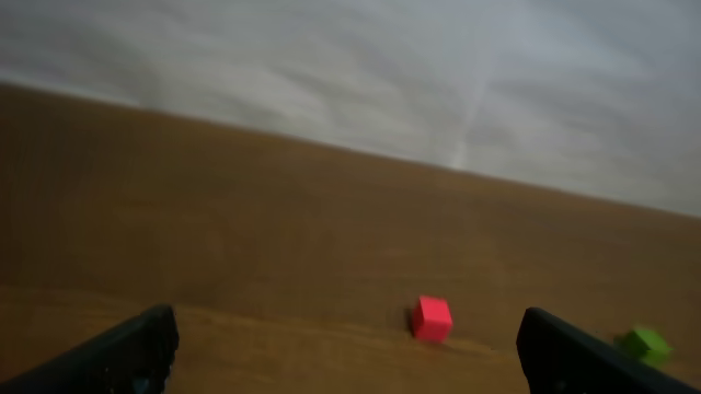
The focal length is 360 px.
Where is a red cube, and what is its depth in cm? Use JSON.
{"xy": [433, 319], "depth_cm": 30.5}
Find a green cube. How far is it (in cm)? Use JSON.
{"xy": [646, 345], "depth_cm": 34.0}
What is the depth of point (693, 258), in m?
0.576
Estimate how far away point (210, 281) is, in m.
0.318
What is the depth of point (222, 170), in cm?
48.4
